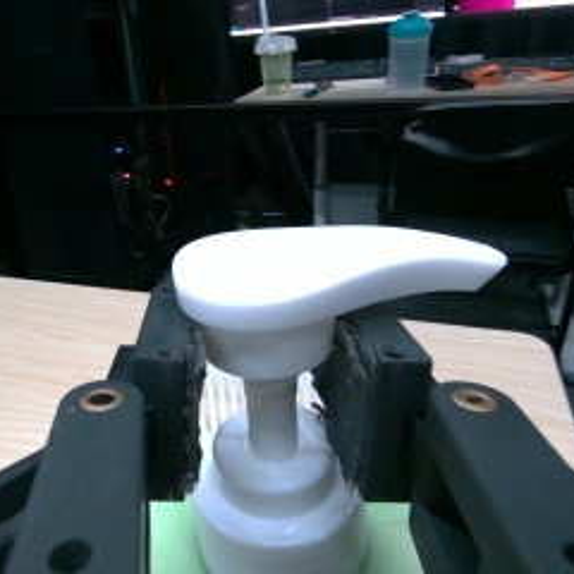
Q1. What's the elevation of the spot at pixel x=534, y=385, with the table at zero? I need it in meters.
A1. 0.000 metres

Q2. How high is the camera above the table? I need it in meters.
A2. 0.290 metres

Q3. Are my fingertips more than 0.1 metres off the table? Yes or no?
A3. yes

